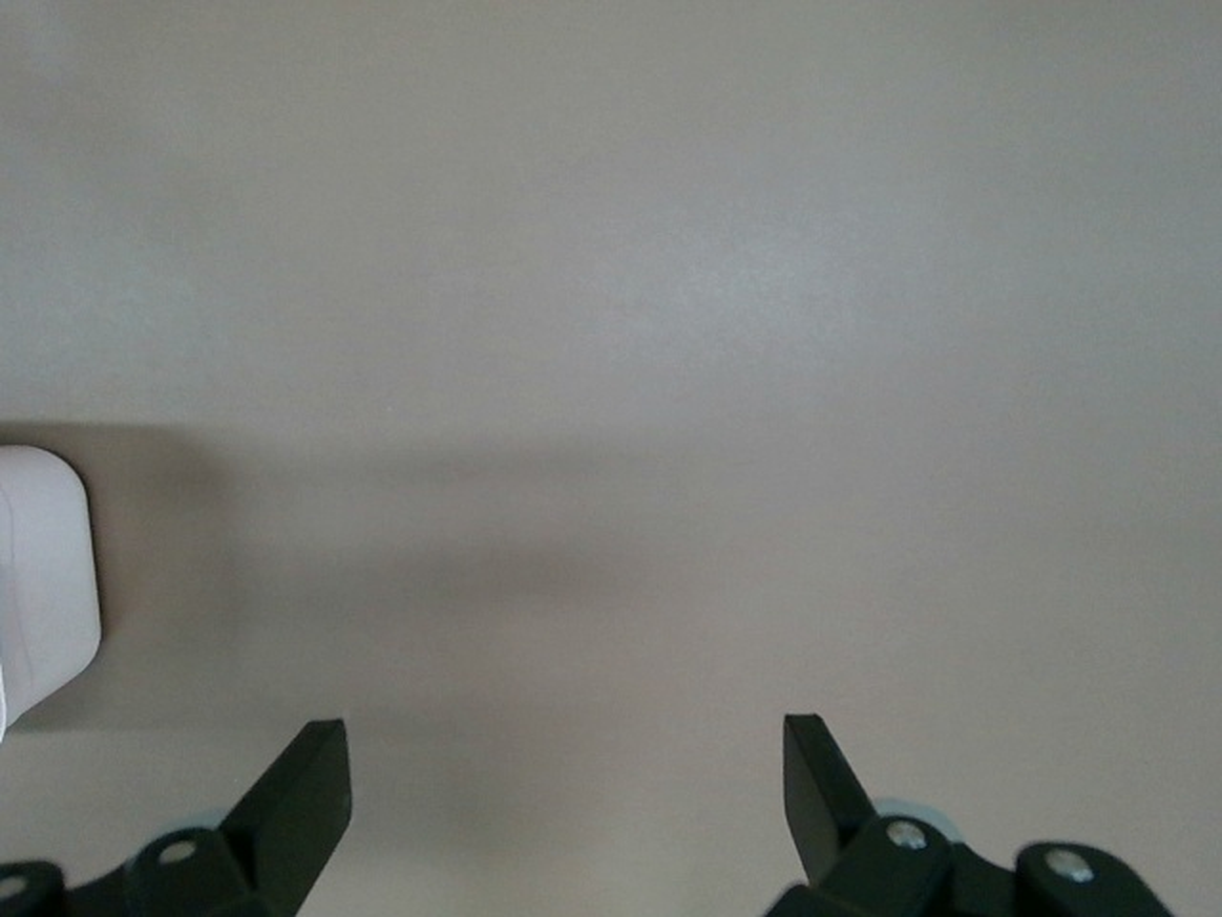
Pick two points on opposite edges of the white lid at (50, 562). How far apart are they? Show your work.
True size ≈ 18.0 cm
Endpoints: (50, 453), (50, 692)
Size in pixels = 692 - 453 = 239 px
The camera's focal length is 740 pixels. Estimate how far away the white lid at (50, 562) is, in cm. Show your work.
Depth = focal length · true size / size in pixels = 740 · 18.0 / 239 = 55.7 cm
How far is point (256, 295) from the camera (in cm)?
57.5
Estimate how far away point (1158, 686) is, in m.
0.61
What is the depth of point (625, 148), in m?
0.56
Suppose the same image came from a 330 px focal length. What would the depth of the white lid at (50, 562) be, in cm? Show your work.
Depth = focal length · true size / size in pixels = 330 · 18.0 / 239 = 24.9 cm
